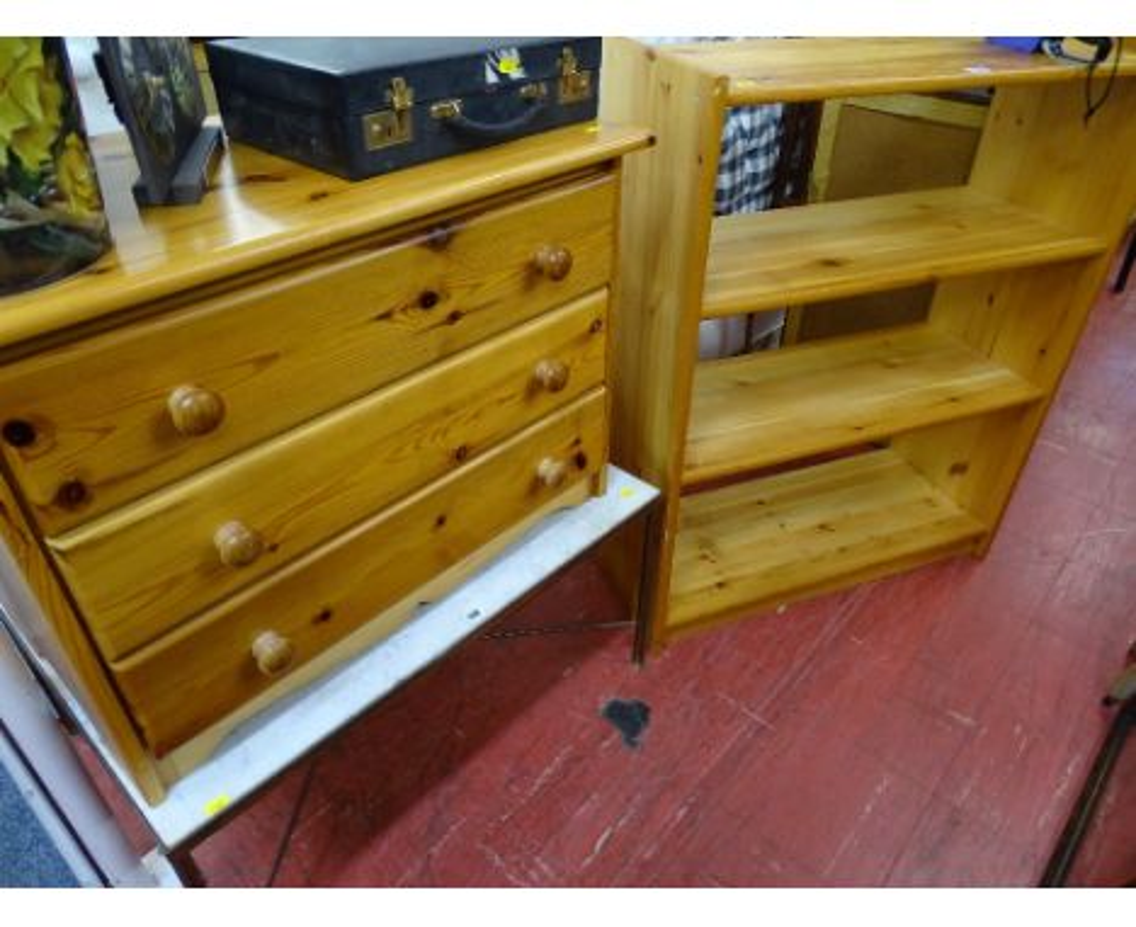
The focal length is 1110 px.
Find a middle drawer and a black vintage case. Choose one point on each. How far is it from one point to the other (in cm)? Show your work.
Middle drawer: pixel (321, 476), depth ≈ 121.1 cm
Black vintage case: pixel (396, 93), depth ≈ 116.2 cm
Offset across the image ≈ 41.3 cm
Depth offset = 121.1 - 116.2 = 4.9 cm
Straight-line distance = √(offset across the image² + depth offset²) = √(41.3² + 4.9²) = 41.6 cm
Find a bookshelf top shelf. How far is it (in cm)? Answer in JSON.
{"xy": [872, 246], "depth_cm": 168.9}
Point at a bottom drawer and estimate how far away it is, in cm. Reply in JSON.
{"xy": [350, 578], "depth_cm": 131.1}
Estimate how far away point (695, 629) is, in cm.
197.9
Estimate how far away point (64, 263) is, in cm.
98.5
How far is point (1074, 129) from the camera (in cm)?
173.7
